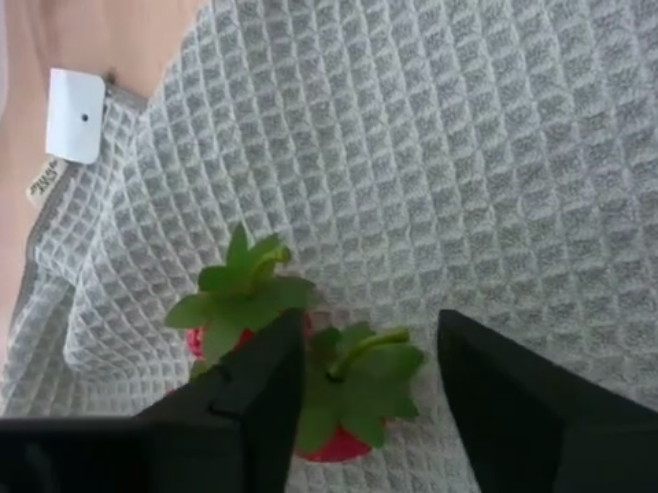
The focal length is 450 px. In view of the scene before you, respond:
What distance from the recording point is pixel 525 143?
0.102 meters

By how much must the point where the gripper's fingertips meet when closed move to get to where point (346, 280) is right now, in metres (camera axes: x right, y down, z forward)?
(-0.006, -0.011, 0.016)

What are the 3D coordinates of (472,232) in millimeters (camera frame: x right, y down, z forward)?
(35, -4, 109)

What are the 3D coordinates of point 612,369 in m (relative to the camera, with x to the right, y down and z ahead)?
(0.060, 0.026, 0.092)

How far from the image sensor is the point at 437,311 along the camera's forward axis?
0.113 metres

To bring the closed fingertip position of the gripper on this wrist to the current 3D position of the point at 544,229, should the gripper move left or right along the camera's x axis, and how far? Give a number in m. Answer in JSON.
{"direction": "right", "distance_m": 0.038}

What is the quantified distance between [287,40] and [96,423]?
11.9 centimetres

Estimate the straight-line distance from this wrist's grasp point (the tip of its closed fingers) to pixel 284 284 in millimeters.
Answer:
28

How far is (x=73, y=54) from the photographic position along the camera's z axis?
192 millimetres

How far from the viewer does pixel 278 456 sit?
7.8cm

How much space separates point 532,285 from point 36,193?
201 mm

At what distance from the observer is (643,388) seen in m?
0.089

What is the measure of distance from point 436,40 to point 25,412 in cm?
19.8

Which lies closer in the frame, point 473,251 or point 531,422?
point 531,422

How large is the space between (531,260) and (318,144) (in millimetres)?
65

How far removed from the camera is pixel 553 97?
99mm

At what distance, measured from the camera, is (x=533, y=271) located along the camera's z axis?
0.101 meters

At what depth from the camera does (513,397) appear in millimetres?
69

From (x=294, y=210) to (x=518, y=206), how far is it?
2.43 inches

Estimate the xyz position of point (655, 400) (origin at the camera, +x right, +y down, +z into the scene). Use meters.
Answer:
(0.066, 0.031, 0.088)

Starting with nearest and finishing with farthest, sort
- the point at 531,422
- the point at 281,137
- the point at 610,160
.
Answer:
the point at 531,422, the point at 610,160, the point at 281,137

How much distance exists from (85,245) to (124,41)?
0.274ft

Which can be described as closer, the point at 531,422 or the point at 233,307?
the point at 531,422

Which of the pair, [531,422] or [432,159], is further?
[432,159]

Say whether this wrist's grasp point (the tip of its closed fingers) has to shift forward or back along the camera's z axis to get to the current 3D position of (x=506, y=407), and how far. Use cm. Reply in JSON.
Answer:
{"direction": "back", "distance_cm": 3.8}

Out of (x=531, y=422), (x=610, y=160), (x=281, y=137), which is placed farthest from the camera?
(x=281, y=137)

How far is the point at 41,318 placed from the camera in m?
0.186
